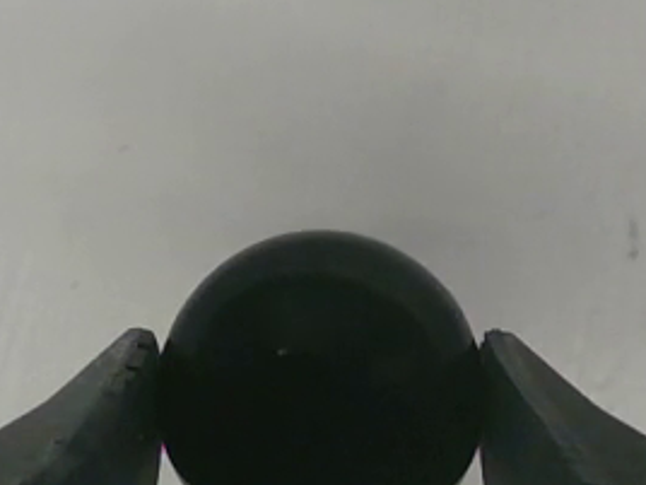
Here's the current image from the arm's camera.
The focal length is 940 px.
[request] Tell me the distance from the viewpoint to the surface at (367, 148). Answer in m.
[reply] Roughly 0.275 m
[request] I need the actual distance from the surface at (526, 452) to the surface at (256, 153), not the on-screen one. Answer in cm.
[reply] Roughly 17.6 cm
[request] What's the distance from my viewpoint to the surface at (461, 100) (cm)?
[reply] Roughly 27.4 cm
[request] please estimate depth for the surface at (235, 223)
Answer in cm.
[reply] Roughly 27.6 cm
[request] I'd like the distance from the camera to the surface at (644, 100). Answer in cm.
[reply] Roughly 27.1 cm
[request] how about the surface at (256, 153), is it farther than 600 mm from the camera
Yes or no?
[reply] No
